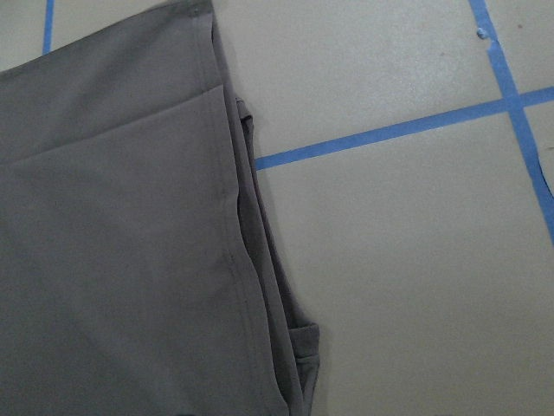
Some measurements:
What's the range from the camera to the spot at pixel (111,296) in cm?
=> 30.8 centimeters
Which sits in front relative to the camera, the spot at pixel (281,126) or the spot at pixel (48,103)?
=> the spot at pixel (281,126)
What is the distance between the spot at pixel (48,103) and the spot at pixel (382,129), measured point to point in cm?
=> 31.9 centimeters
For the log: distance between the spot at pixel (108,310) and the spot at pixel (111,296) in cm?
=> 1.0 centimeters
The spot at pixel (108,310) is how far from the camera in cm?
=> 30.5 centimeters
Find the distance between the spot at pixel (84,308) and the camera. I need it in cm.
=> 31.1 centimeters
